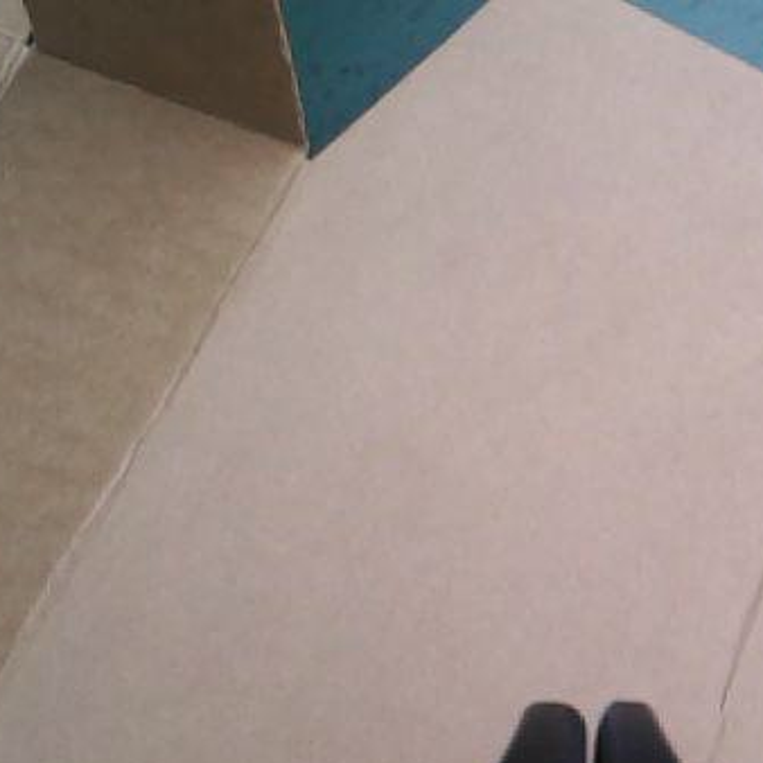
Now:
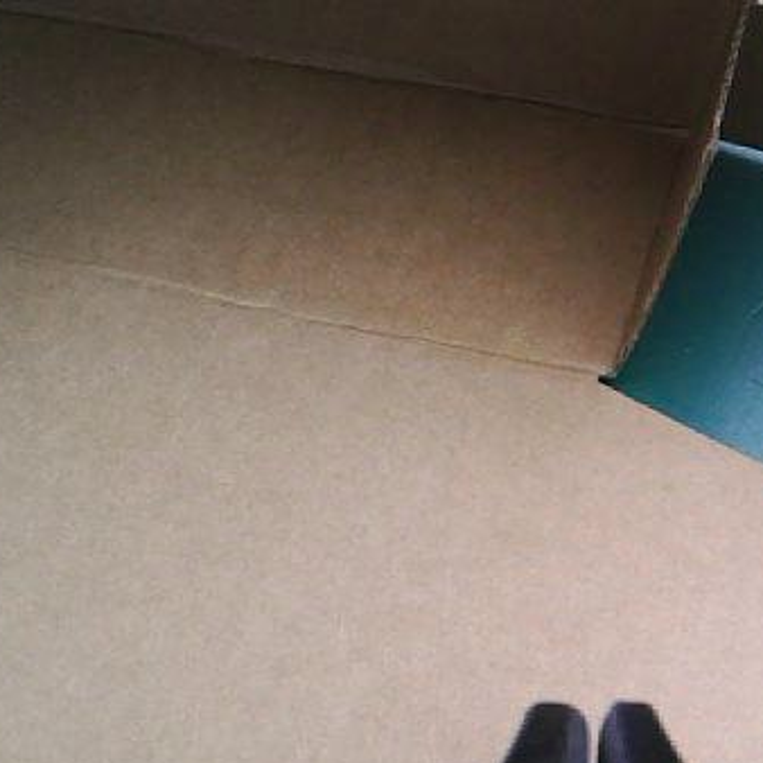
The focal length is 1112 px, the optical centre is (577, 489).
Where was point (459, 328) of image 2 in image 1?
[314, 756]
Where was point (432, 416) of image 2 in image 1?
out of view
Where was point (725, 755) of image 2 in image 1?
out of view
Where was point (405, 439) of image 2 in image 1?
out of view
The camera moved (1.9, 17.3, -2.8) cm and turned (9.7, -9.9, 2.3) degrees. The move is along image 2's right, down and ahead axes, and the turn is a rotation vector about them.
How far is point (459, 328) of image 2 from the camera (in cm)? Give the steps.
In image 1: (314, 756)
Lens distortion: small
Corrected for the turn = (314, 756) rotated by (-9.7, 9.9, -2.3) degrees = (517, 963)
Disparity in y = 963 - 328 = 635 px
Pixels from centre = 963 - 489 = 474 px
Depth = (focal length * move down - pixels from centre * move ahead) / disparity = (1112 * 17.3 - 474 * (-2.8)) / 635 = (19237.6 - (-1327.2)) / 635 = 20564.8 / 635 = 32.4 cm
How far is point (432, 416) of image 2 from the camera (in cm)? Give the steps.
In image 1: out of view, so can't triangulate
Depth ≈ 31.2 cm
